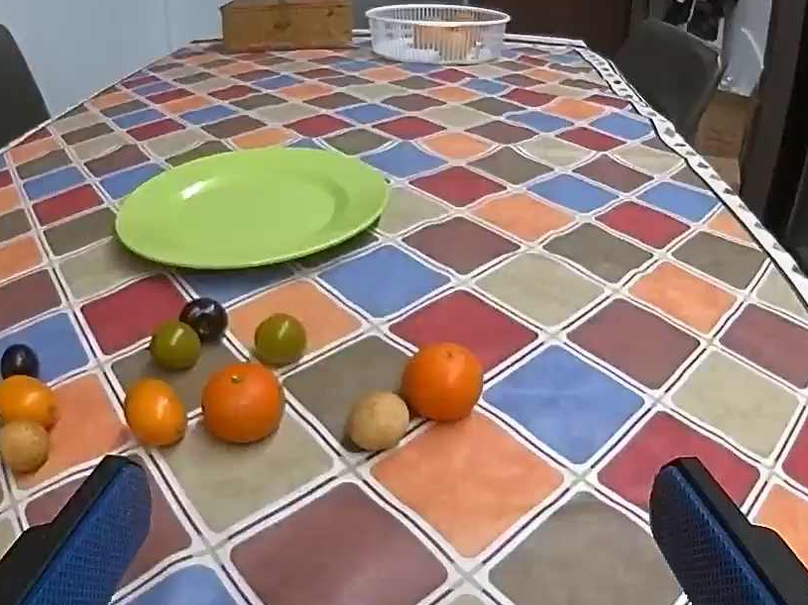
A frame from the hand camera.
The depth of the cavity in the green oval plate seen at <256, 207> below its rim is 1.5 centimetres.
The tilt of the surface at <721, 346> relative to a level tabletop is 0 degrees.
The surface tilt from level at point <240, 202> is 2 degrees.
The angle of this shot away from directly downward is 55 degrees.
